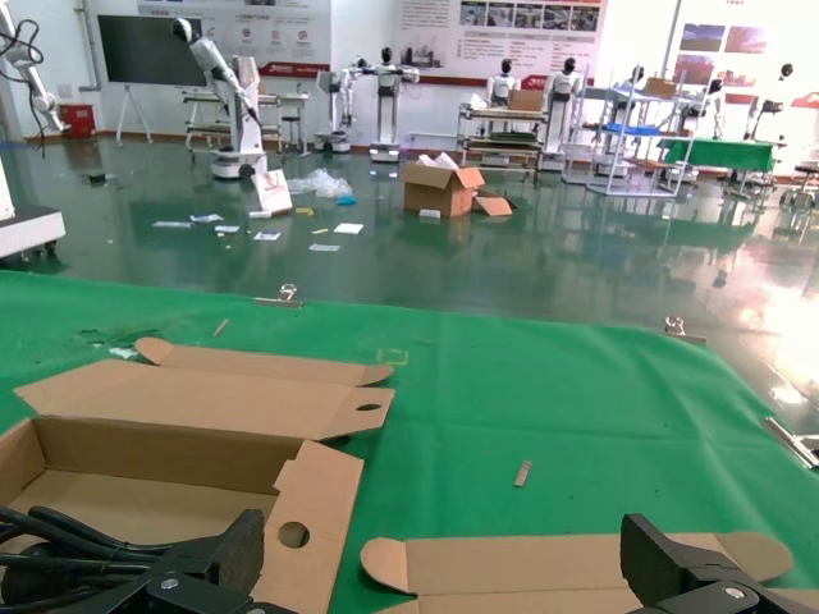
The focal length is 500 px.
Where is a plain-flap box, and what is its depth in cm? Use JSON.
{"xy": [166, 354], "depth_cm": 59.0}
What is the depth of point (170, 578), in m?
0.109
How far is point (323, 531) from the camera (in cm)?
31.5
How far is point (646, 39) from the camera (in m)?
5.043
